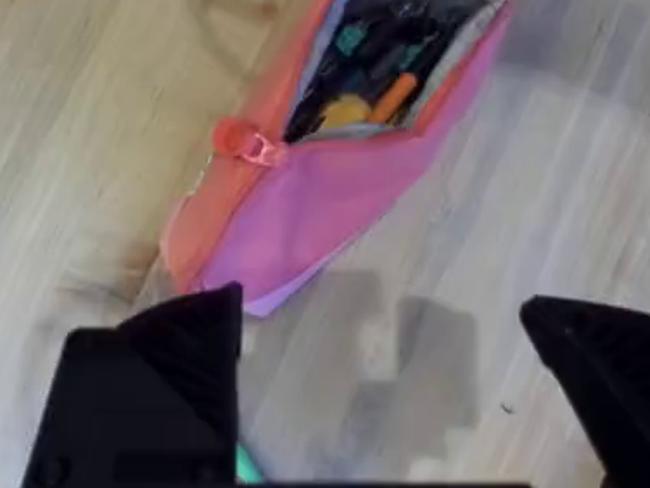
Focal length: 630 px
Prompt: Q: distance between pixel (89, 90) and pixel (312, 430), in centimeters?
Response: 23.9

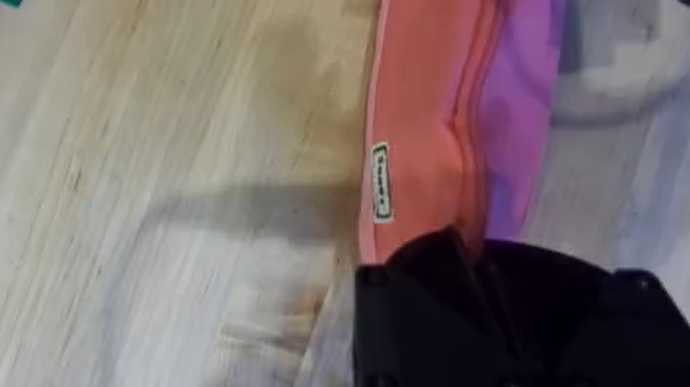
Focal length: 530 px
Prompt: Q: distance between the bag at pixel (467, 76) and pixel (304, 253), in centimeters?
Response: 13.0

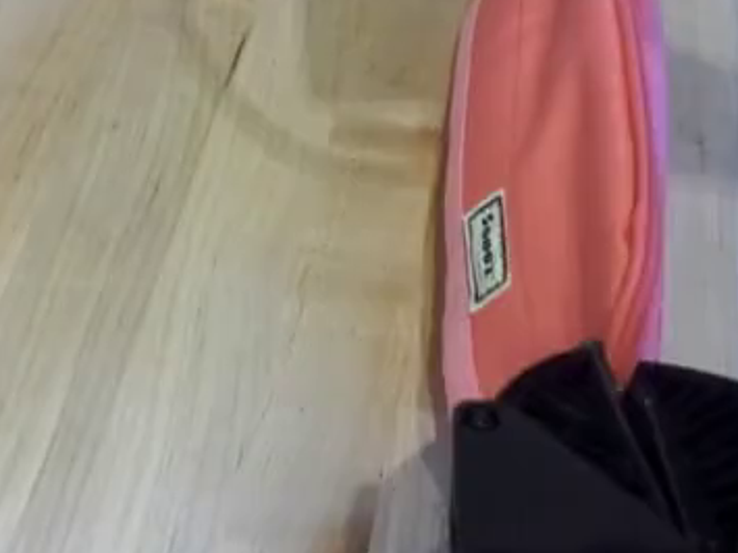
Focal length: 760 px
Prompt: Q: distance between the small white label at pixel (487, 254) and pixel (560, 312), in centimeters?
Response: 3.5

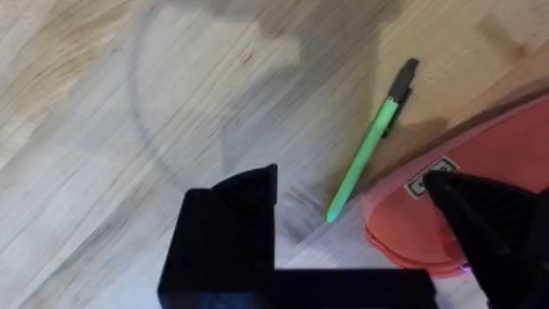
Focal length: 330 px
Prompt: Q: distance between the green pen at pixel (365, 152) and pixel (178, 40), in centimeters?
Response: 17.0

